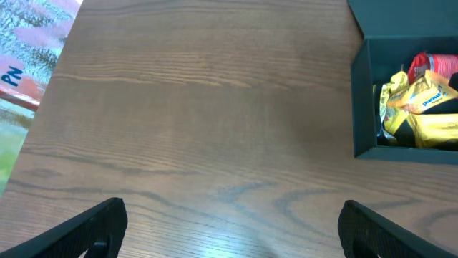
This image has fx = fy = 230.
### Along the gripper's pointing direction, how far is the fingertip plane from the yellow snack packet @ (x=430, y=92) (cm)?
24.5 cm

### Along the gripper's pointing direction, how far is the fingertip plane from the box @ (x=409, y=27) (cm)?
33.5 cm

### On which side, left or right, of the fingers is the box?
right

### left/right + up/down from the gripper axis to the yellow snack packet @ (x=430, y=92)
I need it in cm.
right: 28.2 cm and down: 2.4 cm

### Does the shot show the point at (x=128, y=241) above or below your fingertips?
below

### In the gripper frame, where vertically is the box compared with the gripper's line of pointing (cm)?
up: 5.6 cm

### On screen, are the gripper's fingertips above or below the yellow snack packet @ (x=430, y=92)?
below

